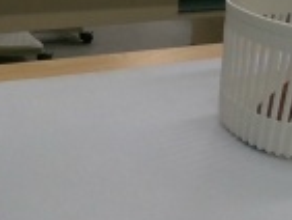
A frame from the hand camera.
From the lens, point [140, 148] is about 33.9 cm away.
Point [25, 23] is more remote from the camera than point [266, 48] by 117.0 cm.
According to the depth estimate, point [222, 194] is 29.3 cm from the camera.
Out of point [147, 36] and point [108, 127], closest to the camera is point [108, 127].
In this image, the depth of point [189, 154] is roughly 33.4 cm.
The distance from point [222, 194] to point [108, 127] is 11.5 cm.
